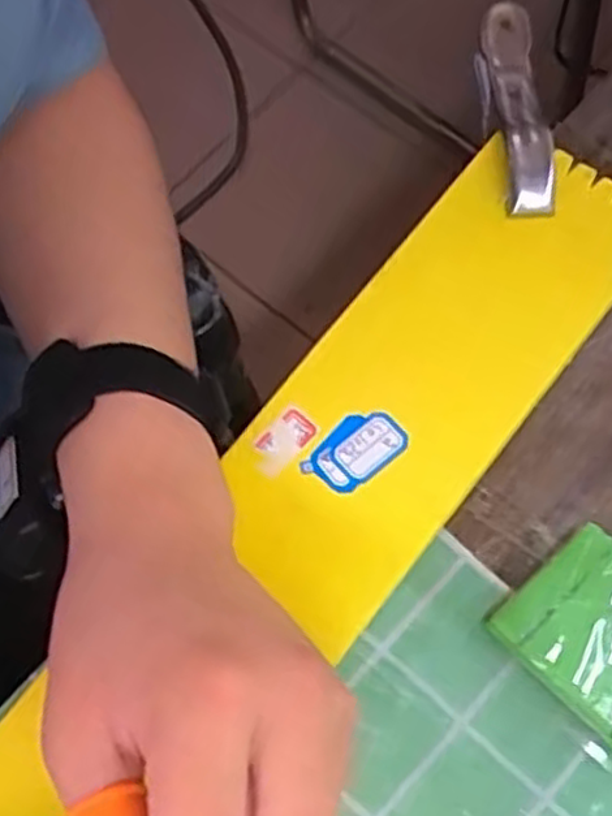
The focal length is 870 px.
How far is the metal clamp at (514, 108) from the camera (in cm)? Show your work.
Edge pixels: (492, 4), (535, 216)
True size: about 9.3 cm
Size in pixels = sqrt((535 - 492)^2 + (216 - 4)^2) = 216 px
Depth = focal length * true size / size in pixels = 870 * 9.3 / 216 = 37.5 cm
